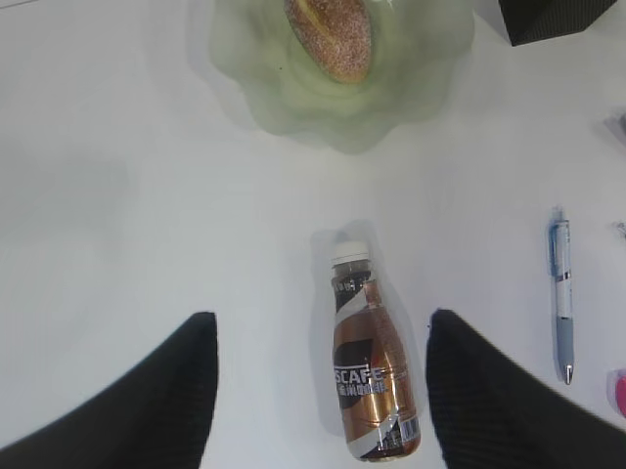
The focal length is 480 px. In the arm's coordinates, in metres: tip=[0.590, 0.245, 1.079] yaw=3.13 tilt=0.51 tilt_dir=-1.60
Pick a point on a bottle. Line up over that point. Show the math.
Bottle: at (375, 391)
Going straight down, the gripper lands at: (313, 305)
Error right in the picture ≈ 0.046 m
Error up in the picture ≈ -0.060 m
Picture right, in the arm's axes = (cos(yaw), sin(yaw)) = (cos(3.13), sin(3.13)) = (-1.000, 0.012)
Picture up, in the arm's axes = (-sin(yaw), cos(yaw)) = (-0.012, -1.000)
Move = error right * picture right + error up * picture up = 0.046 * (-1.000, 0.012) + (-0.060) * (-0.012, -1.000) = (-0.045, 0.061) m
New position = tip + move = (0.590, 0.245) + (-0.045, 0.061) = (0.545, 0.306) m
Length of the move = sqrt((-0.045)^2 + 0.061^2) = 0.076 m
Lined up to begin with (within 0.02 m)? 0.076 >= 0.02, so no
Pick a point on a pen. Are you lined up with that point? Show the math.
Pen: at (559, 232)
Going straight down, the gripper lands at: (313, 305)
Error right in the picture ≈ 0.213 m
Error up in the picture ≈ 0.065 m
Picture right, in the arm's axes = (cos(yaw), sin(yaw)) = (cos(3.13), sin(3.13)) = (-1.000, 0.012)
Picture up, in the arm's axes = (-sin(yaw), cos(yaw)) = (-0.012, -1.000)
Move = error right * picture right + error up * picture up = 0.213 * (-1.000, 0.012) + 0.065 * (-0.012, -1.000) = (-0.214, -0.062) m
New position = tip + move = (0.590, 0.245) + (-0.214, -0.062) = (0.376, 0.183) m
Length of the move = sqrt((-0.214)^2 + (-0.062)^2) = 0.223 m
Lined up (within 0.02 m)? 0.223 >= 0.02, so no
